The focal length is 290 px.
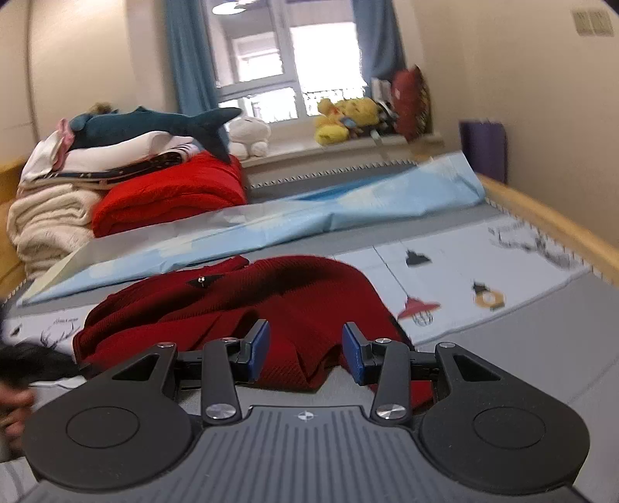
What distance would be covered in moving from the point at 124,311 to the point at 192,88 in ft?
5.64

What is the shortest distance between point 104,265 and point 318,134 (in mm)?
1095

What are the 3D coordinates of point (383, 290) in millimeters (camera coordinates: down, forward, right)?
(58, 516, 141)

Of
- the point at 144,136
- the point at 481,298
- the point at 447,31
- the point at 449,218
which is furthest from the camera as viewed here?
the point at 447,31

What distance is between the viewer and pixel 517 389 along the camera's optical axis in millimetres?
55

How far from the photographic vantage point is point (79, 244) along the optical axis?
83.4 centimetres

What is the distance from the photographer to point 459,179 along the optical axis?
0.80m

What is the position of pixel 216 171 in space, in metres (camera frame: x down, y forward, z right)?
(-0.299, 0.931, -0.309)

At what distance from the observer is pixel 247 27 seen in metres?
1.69

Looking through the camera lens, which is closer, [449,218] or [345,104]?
[449,218]

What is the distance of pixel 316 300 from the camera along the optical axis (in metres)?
0.49

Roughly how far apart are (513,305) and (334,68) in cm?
215.0

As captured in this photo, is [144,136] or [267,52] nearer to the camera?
[144,136]

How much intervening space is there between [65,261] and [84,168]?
37.2 centimetres

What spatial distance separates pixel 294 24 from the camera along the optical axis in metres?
1.69

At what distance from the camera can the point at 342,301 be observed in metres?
0.48

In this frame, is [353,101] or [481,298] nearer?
[481,298]

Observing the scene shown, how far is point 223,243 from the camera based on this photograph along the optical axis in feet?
2.69

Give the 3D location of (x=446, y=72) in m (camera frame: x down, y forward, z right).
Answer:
(-0.956, 1.130, 0.715)

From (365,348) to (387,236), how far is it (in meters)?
0.63

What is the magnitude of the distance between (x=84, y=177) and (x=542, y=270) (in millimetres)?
1439

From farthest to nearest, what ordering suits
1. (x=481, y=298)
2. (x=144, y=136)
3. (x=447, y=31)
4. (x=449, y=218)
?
(x=447, y=31)
(x=144, y=136)
(x=449, y=218)
(x=481, y=298)

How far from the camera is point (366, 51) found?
60.54 inches
